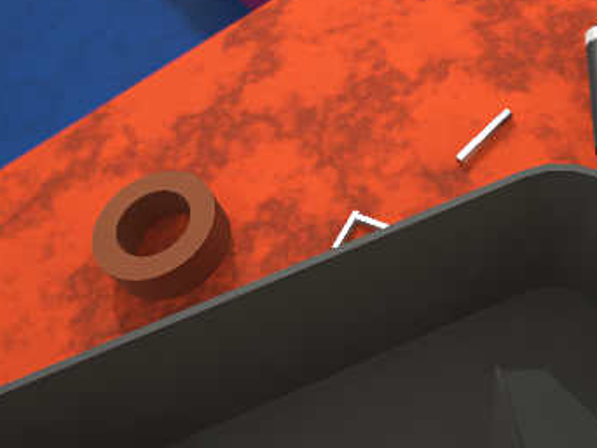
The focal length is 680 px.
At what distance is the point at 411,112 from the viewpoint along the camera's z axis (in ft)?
1.023

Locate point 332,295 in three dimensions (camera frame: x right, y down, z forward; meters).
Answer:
(0.011, 0.021, 0.208)

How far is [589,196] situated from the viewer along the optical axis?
0.622 feet

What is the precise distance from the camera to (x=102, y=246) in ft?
0.964

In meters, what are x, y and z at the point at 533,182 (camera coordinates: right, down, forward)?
(0.068, -0.012, 0.190)

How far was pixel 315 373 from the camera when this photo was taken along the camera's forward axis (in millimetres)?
248

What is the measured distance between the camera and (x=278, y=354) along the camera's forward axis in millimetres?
228

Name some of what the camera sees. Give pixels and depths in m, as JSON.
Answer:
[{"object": "bin", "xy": [379, 419], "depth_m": 0.240}]

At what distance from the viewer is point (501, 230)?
0.207 m

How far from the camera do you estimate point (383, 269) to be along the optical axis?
0.205 meters

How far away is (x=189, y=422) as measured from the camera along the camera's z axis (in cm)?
24.8
